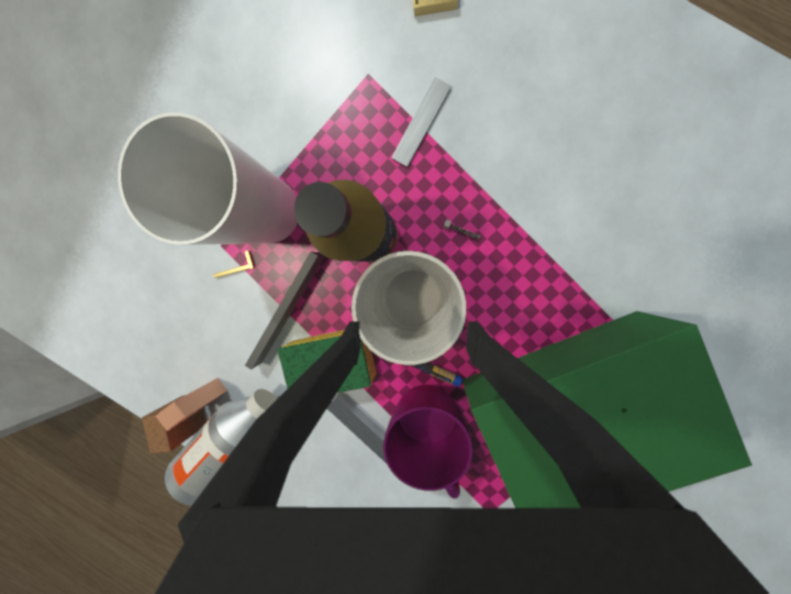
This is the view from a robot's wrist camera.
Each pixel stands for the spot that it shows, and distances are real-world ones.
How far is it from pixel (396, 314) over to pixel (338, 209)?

18.3 cm

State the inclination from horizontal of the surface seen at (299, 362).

0 deg

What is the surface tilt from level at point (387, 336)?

81 deg

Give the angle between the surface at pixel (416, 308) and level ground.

0 deg

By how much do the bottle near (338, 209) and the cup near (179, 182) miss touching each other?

4.5 cm

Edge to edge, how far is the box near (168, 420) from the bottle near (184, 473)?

1.3 cm

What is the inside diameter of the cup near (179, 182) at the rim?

8.4 cm

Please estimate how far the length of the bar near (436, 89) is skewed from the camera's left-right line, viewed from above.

60 deg

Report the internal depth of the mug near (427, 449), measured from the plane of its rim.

6.6 cm

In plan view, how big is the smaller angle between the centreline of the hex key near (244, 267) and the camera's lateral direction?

15 deg

